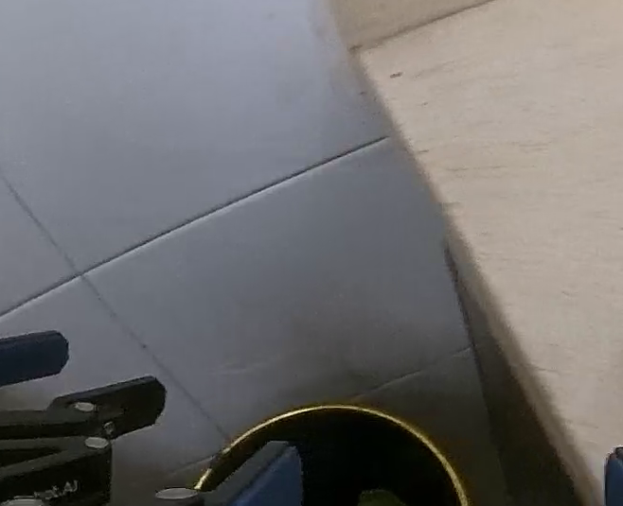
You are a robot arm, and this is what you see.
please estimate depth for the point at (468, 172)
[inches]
I'd say 11in.
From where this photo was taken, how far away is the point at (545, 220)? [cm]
The depth is 24cm.
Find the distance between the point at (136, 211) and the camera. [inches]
It's 16in away.
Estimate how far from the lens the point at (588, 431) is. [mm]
I'd estimate 189mm.
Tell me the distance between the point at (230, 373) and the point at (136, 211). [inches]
My estimate is 7in.
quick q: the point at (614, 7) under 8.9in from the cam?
No
